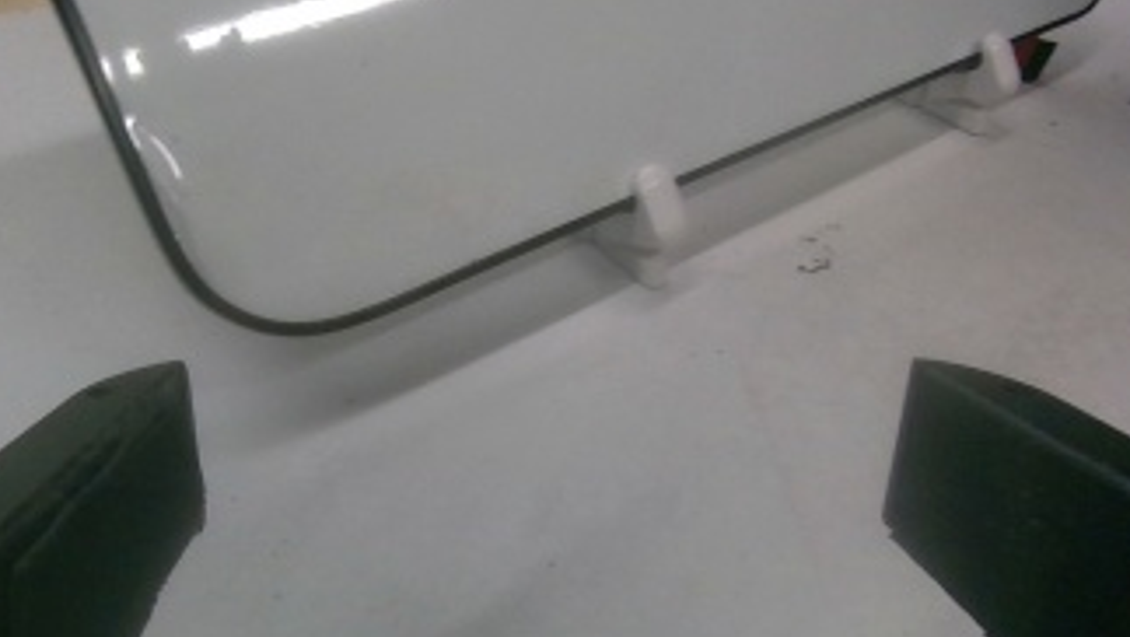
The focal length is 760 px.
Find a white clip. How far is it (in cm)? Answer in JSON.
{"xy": [634, 236], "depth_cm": 21.5}
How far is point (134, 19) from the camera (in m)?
0.154
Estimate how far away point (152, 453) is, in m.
0.081
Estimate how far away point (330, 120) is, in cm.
17.1
